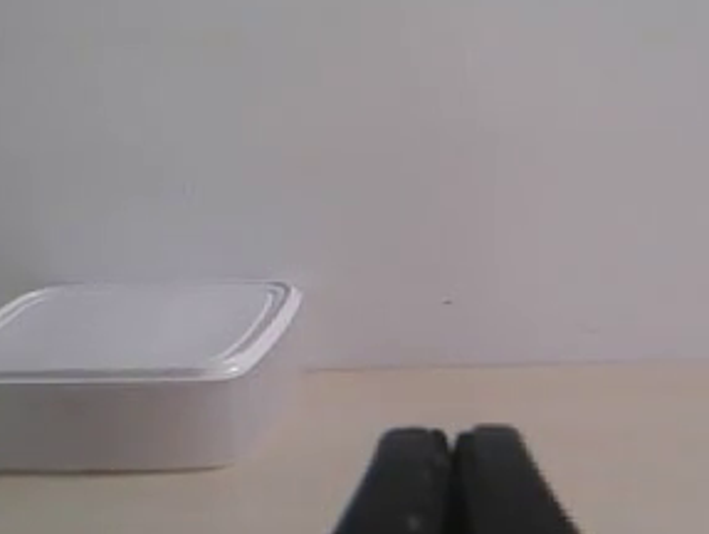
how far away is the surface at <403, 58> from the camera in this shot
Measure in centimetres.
66.0 centimetres.
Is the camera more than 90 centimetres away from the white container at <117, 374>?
No.
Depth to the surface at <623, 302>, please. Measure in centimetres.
69.7 centimetres.
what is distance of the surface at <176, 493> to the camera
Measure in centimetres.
61.2 centimetres.
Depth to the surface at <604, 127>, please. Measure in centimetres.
65.8 centimetres.
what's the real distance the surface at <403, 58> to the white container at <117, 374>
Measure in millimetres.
224 millimetres.
